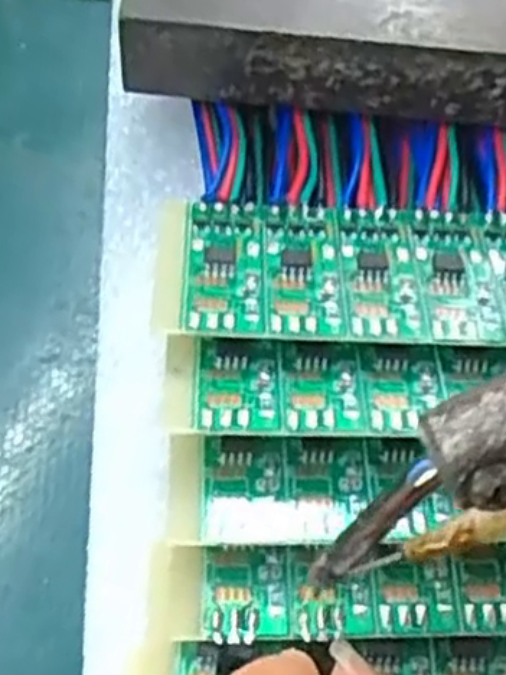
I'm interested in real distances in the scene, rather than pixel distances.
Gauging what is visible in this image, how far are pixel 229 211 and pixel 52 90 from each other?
0.063m

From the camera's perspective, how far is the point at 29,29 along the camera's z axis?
0.214m

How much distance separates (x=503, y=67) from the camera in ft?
0.545

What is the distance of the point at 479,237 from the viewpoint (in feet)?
0.531

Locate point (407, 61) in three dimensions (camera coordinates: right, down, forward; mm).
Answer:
(26, -46, 167)

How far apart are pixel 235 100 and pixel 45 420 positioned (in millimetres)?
66

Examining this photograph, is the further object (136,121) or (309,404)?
(136,121)

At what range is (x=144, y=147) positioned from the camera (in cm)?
18.5

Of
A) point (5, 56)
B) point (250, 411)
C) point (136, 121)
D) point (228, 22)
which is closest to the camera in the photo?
point (250, 411)

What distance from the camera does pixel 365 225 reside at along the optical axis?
0.534 feet

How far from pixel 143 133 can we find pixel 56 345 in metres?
0.043

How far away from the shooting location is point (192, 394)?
141mm

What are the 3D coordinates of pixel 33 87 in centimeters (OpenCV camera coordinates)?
(-4.5, -5.2, 20.5)

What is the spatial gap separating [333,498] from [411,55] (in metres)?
0.077

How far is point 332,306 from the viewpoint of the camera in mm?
149

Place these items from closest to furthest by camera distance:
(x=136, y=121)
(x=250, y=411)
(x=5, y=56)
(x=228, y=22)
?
(x=250, y=411) → (x=228, y=22) → (x=136, y=121) → (x=5, y=56)

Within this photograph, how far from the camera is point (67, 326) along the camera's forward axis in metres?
0.179

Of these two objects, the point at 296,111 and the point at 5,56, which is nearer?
the point at 296,111

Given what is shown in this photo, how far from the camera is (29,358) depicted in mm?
176

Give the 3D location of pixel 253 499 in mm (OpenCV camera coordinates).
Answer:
(0, 23, 139)

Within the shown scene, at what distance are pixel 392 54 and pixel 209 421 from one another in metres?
0.072

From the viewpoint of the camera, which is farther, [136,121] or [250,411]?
[136,121]
